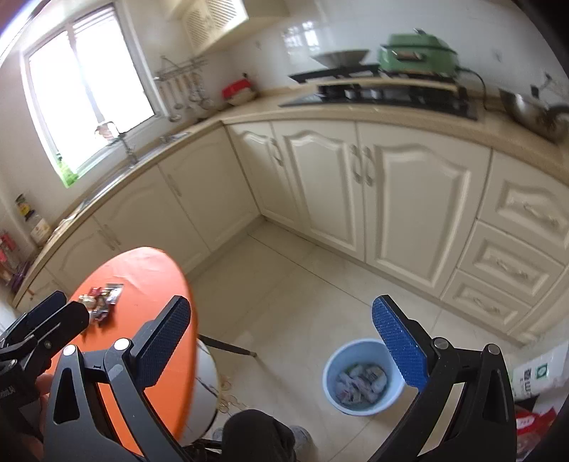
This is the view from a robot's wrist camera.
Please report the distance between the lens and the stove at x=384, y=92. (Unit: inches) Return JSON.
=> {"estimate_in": 19.6}
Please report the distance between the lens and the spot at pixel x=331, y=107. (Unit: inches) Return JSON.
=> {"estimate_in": 21.6}
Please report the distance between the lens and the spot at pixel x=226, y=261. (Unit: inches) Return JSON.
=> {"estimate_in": 49.4}
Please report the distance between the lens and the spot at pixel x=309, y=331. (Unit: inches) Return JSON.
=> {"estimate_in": 33.0}
